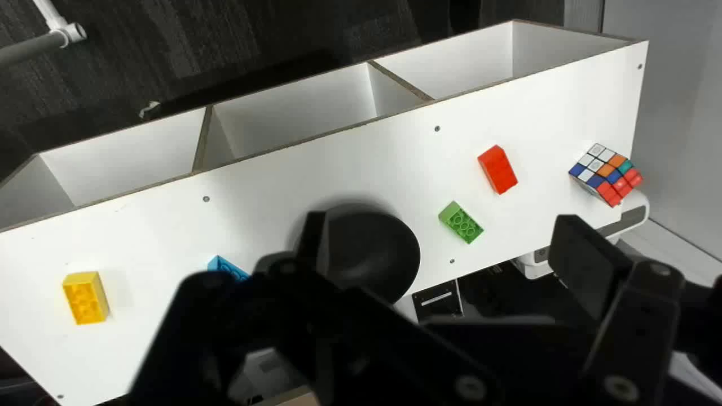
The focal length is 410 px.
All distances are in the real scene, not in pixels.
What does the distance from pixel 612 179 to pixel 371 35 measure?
2.581ft

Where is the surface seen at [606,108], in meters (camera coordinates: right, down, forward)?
(0.352, -0.138, 0.597)

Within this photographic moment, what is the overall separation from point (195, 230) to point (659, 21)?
37.97 inches

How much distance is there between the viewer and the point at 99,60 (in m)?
1.028

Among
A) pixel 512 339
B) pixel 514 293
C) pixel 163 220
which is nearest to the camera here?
pixel 512 339

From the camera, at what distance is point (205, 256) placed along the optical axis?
51.9 centimetres

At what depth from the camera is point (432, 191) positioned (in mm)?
580

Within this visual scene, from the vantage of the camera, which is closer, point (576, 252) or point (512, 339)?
point (512, 339)

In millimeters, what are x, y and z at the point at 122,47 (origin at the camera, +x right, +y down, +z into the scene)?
(-596, -390, 1027)

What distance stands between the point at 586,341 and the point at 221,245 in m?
0.485

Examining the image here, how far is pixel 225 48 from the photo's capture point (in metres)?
1.083

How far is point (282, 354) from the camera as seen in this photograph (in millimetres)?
114

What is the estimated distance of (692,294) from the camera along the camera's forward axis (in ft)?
0.370

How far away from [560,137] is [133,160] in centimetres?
69.2

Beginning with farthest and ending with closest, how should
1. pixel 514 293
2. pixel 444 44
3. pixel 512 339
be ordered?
pixel 514 293
pixel 444 44
pixel 512 339

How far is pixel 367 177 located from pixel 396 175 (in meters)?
0.041

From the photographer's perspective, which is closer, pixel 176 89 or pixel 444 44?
pixel 444 44

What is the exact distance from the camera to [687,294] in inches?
4.39

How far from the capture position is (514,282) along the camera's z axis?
5.006 ft

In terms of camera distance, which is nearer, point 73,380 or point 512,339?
point 512,339

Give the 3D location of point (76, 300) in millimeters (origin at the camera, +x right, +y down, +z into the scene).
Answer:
(-335, 113, 486)

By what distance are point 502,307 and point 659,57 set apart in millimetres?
933

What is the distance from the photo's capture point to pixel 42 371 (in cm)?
53.8
